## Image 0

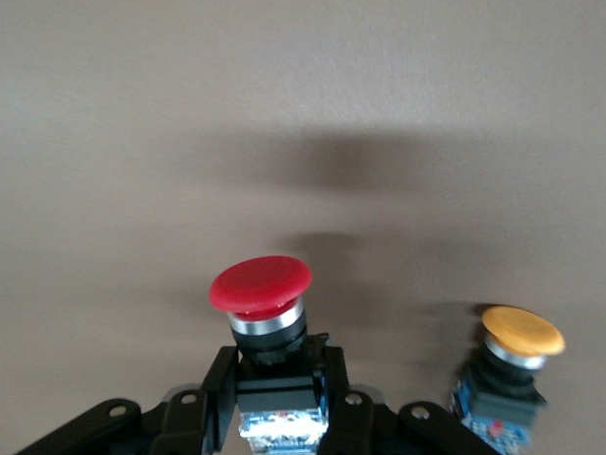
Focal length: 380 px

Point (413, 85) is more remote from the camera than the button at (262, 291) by 60 millimeters.
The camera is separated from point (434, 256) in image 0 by 218 millimeters.
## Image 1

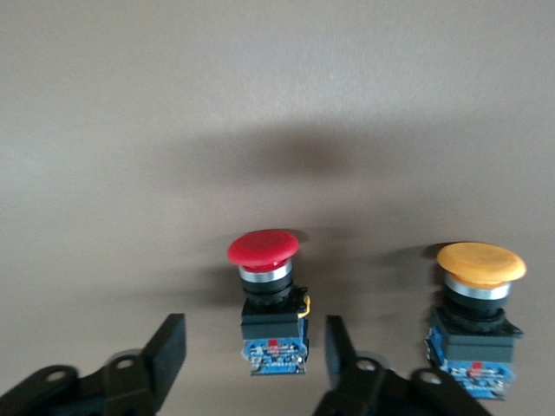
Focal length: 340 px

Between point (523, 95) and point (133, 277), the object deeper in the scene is point (133, 277).
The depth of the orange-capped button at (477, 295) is 164 millimeters.
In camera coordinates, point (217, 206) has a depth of 198 millimeters.
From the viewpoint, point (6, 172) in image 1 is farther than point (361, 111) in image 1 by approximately 32 millimeters.
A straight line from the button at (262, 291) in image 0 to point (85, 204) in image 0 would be 168 millimeters long.
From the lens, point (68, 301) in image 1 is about 226 millimeters away.
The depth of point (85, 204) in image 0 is 244 millimeters.
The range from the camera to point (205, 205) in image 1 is 198 millimeters.
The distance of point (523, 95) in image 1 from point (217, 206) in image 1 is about 170 millimeters.
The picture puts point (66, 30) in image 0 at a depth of 218 millimeters.
